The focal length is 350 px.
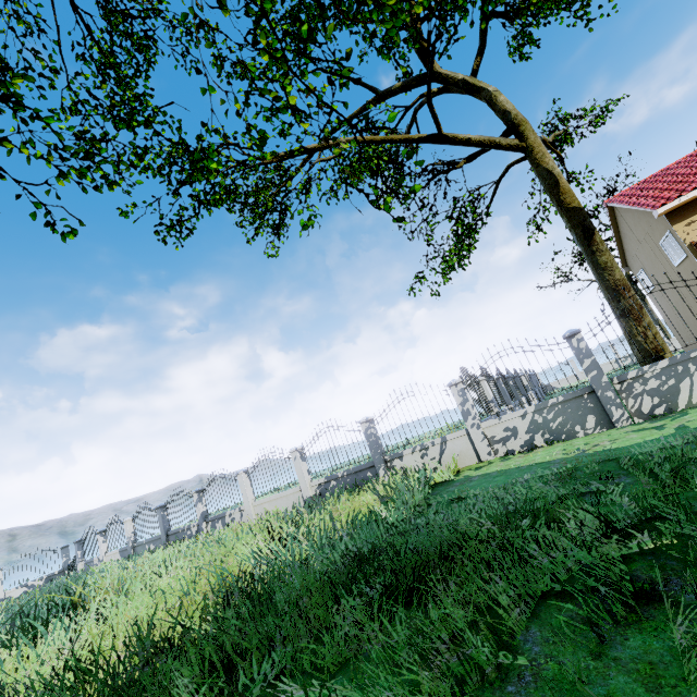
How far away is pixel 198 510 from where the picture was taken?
15.6 meters

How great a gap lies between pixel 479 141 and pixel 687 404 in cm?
1505

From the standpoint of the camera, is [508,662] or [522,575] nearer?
[508,662]

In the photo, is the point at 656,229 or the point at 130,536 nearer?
the point at 656,229

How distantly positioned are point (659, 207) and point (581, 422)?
13082 mm

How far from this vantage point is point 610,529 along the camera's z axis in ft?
10.3

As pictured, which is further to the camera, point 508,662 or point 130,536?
point 130,536

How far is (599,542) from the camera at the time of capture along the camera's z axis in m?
2.75

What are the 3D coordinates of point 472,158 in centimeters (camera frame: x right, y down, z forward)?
(681, -1047, 1920)

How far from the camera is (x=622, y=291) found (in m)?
14.6

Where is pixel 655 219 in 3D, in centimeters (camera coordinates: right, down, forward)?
(1458, -614, 1658)

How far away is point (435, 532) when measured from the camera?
425 cm

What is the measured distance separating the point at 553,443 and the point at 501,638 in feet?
24.8

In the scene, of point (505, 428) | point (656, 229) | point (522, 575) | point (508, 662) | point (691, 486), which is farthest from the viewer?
point (656, 229)

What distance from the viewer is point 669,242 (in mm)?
16500

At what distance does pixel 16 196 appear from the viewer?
7727 mm

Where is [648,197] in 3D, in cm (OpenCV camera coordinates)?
(1456, -732, 1691)

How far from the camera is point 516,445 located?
29.8 ft

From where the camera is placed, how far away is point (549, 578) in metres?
2.68

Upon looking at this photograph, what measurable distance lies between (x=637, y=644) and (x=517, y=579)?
1.13m

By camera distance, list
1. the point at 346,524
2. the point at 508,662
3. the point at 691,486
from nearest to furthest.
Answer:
1. the point at 508,662
2. the point at 691,486
3. the point at 346,524

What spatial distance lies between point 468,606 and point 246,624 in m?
2.47

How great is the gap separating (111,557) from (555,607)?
24.5 m
